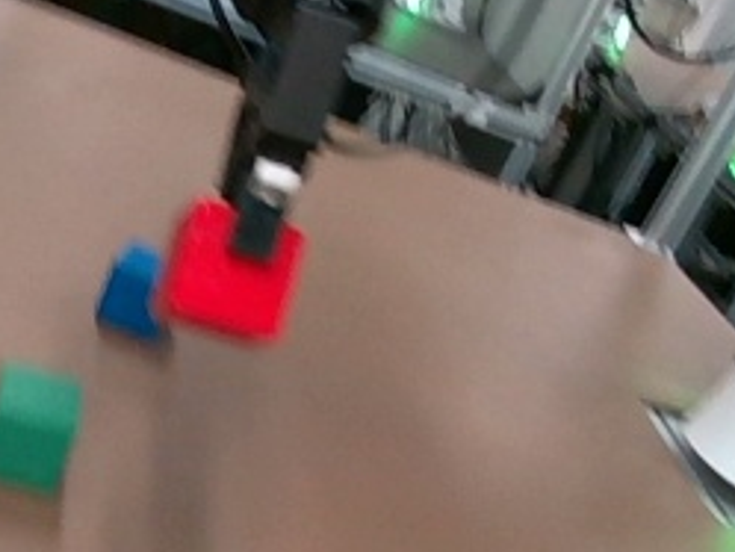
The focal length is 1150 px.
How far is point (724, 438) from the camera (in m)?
1.059
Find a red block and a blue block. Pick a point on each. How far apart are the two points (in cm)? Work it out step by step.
Red block: at (225, 293), depth ≈ 57.1 cm
Blue block: at (128, 308), depth ≈ 85.3 cm
Offset in the image plane ≈ 9.9 cm
Depth offset = 85.3 - 57.1 = 28.2 cm
Total distance = sqrt(offset in the image plane^2 + depth offset^2) = sqrt(9.9^2 + 28.2^2) = 29.9 cm
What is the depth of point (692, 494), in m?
1.011
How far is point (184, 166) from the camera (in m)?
1.216
